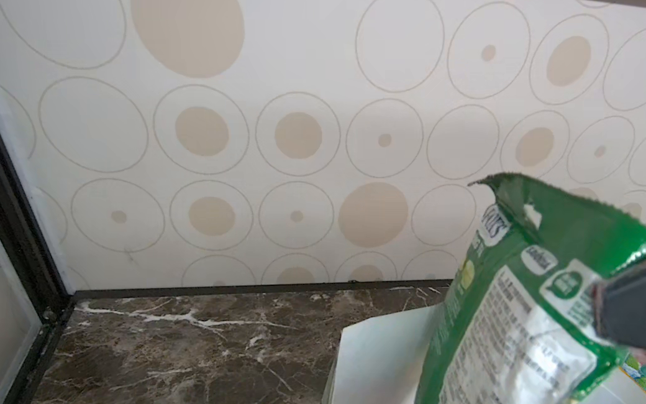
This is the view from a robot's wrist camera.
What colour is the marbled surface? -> The marbled surface is dark brown with pale veins.
More than 9 centimetres between the camera and the green packet at pixel (499,384)? -> Yep
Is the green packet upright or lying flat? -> The green packet is upright and tilted.
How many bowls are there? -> None in view
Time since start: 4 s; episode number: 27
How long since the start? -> It has been 4 s since the start.
Find the distance between the spot at (111,229) and the camera. -> About 58.2 centimetres
